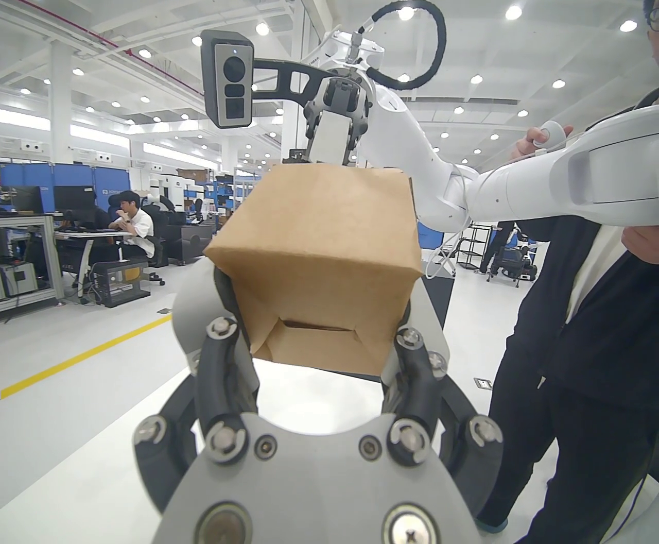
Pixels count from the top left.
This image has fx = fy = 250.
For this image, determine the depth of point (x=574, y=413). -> 18.4 in
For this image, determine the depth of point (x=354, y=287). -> 3.6 in
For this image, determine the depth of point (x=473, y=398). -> 64.3 in
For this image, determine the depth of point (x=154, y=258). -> 138.0 in
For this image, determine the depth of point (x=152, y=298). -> 111.6 in
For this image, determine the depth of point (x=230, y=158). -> 240.3 in
